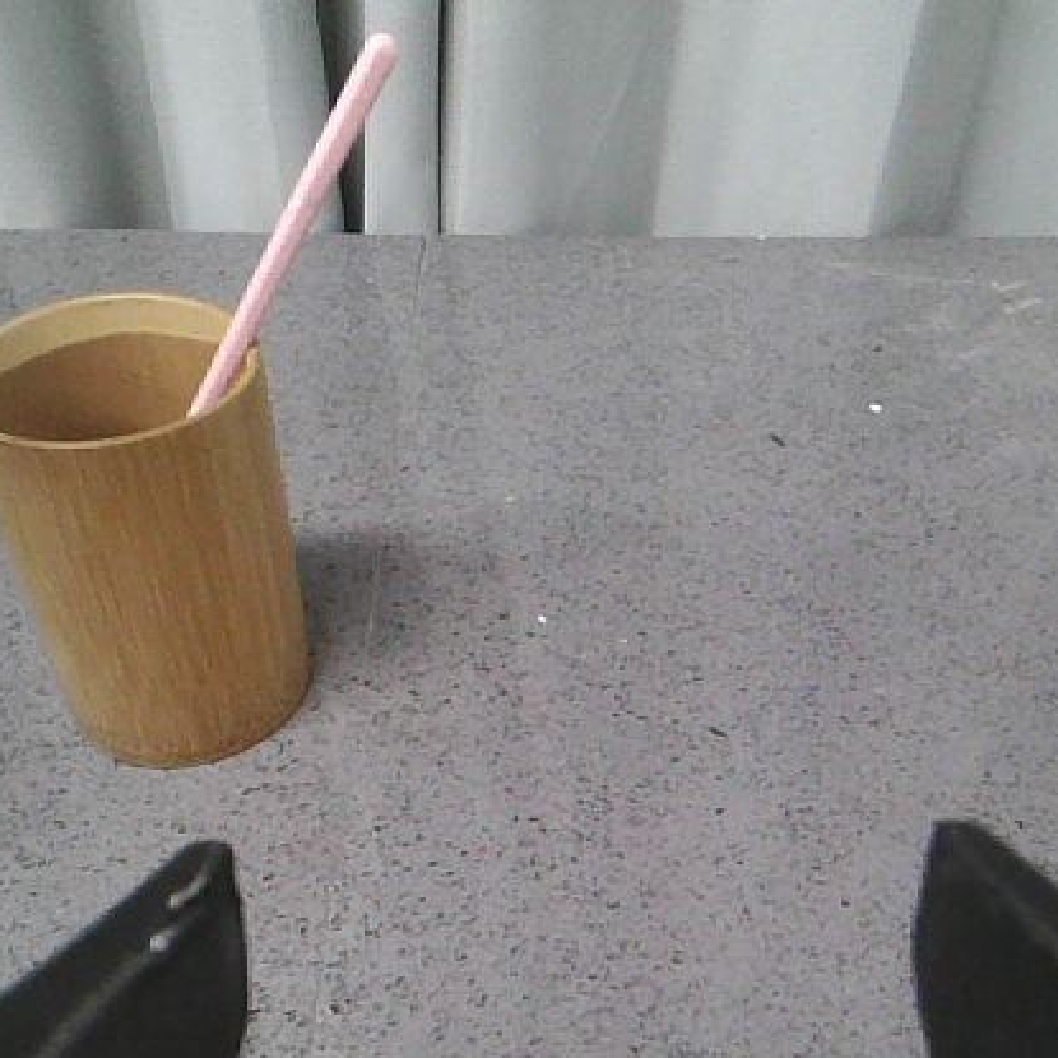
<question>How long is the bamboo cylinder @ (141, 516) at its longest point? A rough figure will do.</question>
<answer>15 centimeters.</answer>
